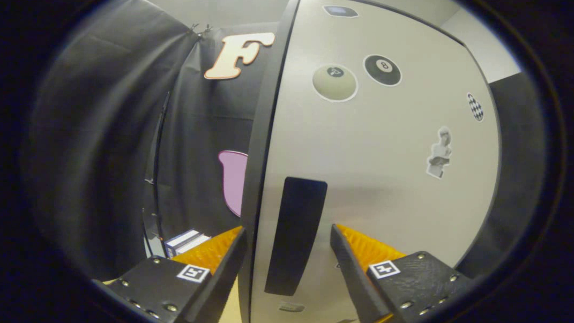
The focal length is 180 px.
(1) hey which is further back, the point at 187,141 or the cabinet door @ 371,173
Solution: The point at 187,141
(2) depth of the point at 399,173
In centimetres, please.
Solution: Roughly 14.2 centimetres
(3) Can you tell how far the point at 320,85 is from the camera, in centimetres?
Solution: Roughly 15.0 centimetres
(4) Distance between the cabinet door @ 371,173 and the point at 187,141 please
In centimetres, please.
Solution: Roughly 64.2 centimetres
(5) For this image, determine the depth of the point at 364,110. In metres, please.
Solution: Roughly 0.146 metres
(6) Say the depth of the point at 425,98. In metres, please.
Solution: Roughly 0.137 metres
